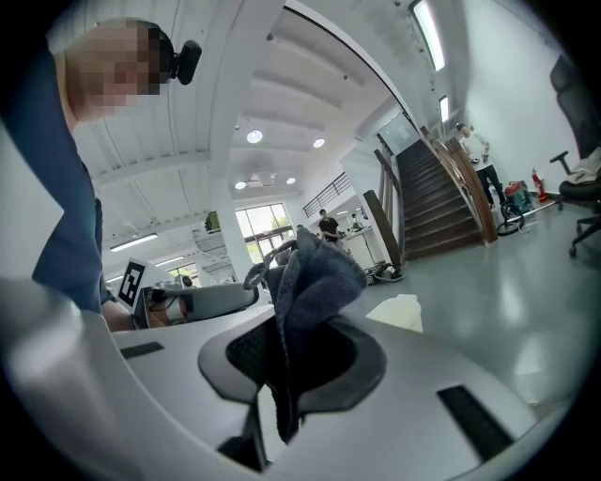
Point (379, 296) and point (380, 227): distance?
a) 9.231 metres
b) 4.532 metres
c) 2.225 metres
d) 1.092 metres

d) 1.092 metres

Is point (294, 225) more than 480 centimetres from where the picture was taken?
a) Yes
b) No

a) Yes

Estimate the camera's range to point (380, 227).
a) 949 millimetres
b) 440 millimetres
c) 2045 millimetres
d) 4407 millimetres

c) 2045 millimetres

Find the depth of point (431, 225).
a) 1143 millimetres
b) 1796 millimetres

b) 1796 millimetres

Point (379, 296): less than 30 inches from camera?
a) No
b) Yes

a) No

